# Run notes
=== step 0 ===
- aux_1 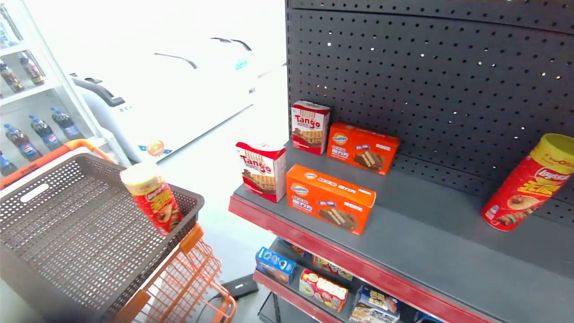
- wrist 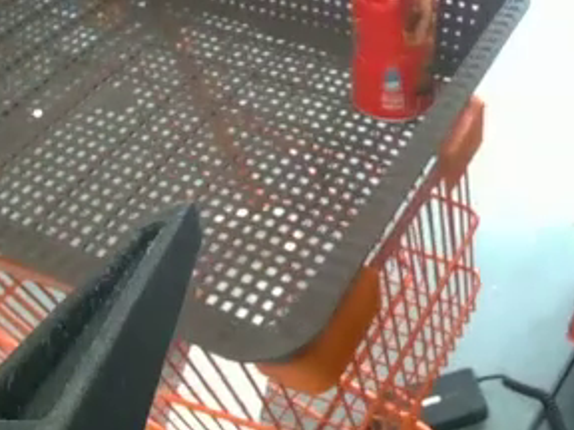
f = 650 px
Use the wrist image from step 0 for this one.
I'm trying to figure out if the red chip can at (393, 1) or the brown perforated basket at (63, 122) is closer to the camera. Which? Between the brown perforated basket at (63, 122) and the red chip can at (393, 1), the nearer to the camera turns out to be the red chip can.
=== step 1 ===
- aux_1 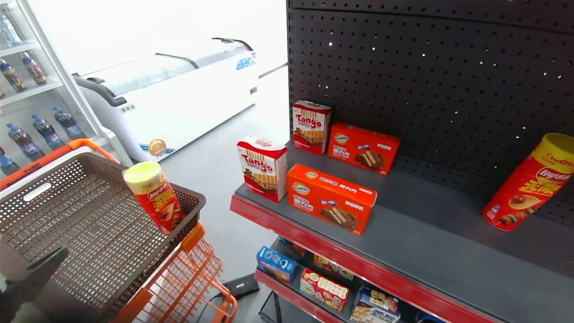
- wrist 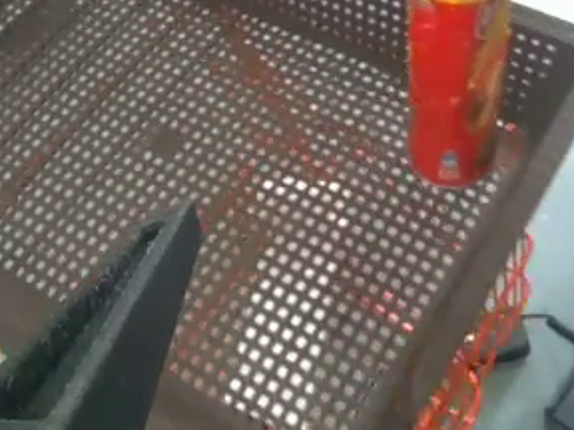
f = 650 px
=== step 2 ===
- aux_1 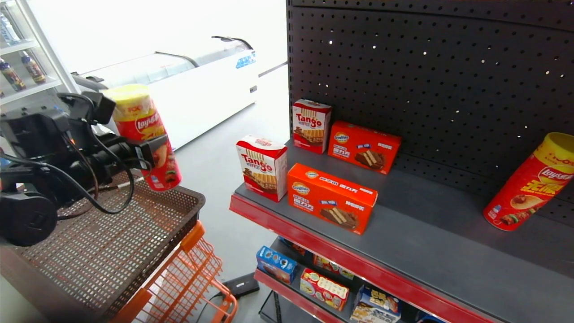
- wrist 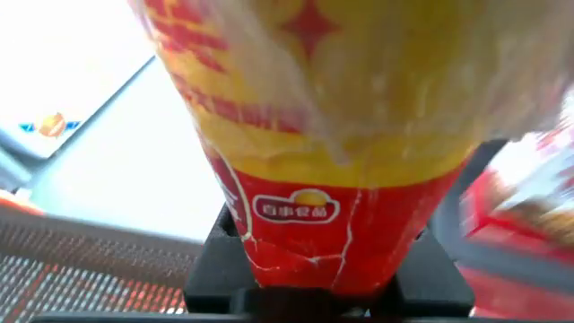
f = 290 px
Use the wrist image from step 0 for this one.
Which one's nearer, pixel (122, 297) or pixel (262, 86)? Of pixel (262, 86) and pixel (122, 297), the one nearer the lens is pixel (122, 297).
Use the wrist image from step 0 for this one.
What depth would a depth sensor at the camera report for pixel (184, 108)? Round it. The distance from the camera to pixel (184, 108) is 50 cm.
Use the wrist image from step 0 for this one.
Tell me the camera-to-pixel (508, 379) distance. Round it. Seen from the camera, pixel (508, 379) lies at a depth of 103 cm.
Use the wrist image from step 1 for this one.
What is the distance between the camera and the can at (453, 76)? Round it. From where the picture was taken, the can at (453, 76) is about 35 cm away.
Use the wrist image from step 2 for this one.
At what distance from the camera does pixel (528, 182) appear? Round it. The distance from the camera to pixel (528, 182) is 21 cm.
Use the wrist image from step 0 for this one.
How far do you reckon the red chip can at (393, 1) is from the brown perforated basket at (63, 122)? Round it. A straight line from the red chip can at (393, 1) to the brown perforated basket at (63, 122) would be 25 cm long.
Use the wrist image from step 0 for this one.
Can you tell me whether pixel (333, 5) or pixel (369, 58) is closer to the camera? Checking pixel (333, 5) against pixel (369, 58), the one with less depth is pixel (369, 58).
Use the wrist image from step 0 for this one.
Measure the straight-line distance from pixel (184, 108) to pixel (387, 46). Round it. The vector from pixel (184, 108) to pixel (387, 46) has a length of 16 cm.
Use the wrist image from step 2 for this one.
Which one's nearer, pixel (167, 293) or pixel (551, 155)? Comparing pixel (167, 293) and pixel (551, 155), the smaller distance from the camera belongs to pixel (551, 155).
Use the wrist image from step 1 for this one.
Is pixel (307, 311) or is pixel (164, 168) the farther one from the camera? Of pixel (307, 311) and pixel (164, 168), the more remote from the camera is pixel (164, 168).
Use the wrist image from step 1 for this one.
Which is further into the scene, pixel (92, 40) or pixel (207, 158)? Of the pair pixel (92, 40) and pixel (207, 158), the one farther out is pixel (92, 40).
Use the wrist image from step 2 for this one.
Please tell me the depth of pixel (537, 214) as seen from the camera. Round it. From the lens, pixel (537, 214) is about 23 cm away.
